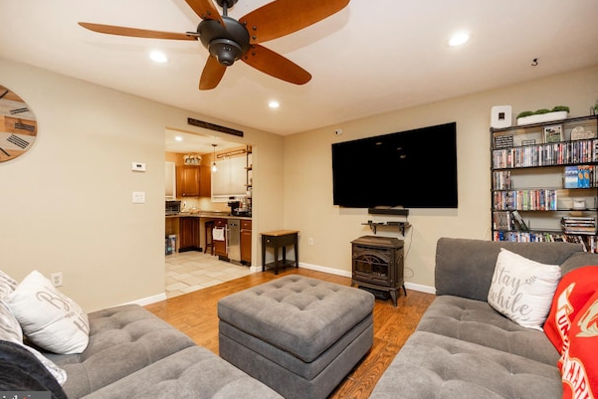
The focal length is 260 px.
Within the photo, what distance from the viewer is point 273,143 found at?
4.84 meters

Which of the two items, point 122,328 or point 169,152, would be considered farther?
point 169,152

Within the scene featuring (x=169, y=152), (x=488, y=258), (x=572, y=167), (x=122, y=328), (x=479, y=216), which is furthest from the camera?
(x=169, y=152)

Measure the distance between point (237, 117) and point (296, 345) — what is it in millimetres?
3350

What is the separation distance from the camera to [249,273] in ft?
14.3

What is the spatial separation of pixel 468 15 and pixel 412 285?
298cm

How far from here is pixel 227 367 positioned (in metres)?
1.13

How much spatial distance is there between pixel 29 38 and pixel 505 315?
384cm

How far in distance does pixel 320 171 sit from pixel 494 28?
288 centimetres

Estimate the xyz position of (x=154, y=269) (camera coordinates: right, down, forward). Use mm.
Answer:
(-1783, 862, 3213)

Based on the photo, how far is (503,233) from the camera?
8.95 ft

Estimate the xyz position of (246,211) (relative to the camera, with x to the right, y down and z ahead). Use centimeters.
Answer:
(-105, 24, 517)

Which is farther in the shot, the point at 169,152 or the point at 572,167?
the point at 169,152

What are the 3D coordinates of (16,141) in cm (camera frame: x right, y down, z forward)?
(-253, -51, 234)

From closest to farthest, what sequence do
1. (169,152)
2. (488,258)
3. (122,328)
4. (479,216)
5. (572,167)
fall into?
(122,328) < (488,258) < (572,167) < (479,216) < (169,152)

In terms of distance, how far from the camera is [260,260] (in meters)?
4.56

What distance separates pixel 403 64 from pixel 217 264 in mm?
4383

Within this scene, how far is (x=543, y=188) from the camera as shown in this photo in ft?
8.85

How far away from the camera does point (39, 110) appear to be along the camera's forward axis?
2457mm

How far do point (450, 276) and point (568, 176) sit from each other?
1.68m

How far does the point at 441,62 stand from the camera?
2.37m

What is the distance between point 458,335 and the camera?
1.37 metres

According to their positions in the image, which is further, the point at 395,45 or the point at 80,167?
the point at 80,167
